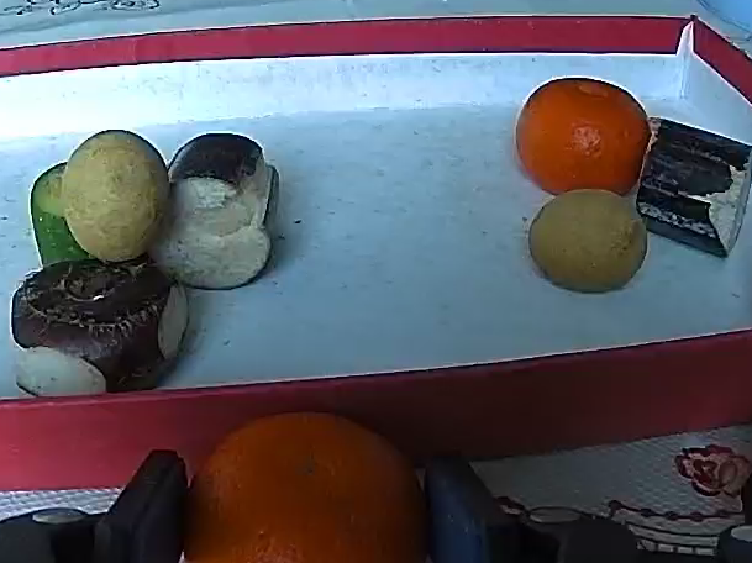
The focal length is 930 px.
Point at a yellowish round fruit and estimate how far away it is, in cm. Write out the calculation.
Position in the image: (585, 238)
Edge pixels: (587, 189), (587, 291)
Size in the image = 291 − 189 = 102 px
Actual size ≈ 2.7 cm
Depth = focal length × actual size ÷ size in the image = 930 × 2.7 ÷ 102 = 24.6 cm
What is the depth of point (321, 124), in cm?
33.6
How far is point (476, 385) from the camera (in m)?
0.175
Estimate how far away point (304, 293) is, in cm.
25.1
